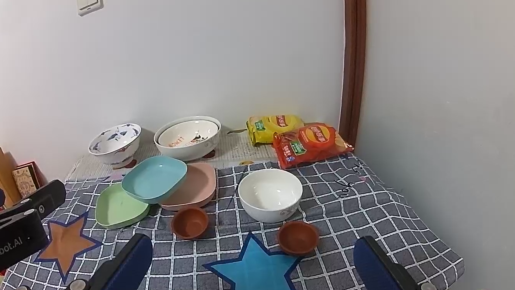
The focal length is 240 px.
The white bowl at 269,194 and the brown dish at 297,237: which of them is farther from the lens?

The white bowl is deeper.

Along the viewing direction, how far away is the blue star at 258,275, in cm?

35.7cm from the camera.

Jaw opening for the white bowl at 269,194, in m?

0.119m

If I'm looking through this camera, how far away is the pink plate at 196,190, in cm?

I'd say 53.6cm.

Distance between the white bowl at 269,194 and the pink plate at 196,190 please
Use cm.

Close to 17.1cm.

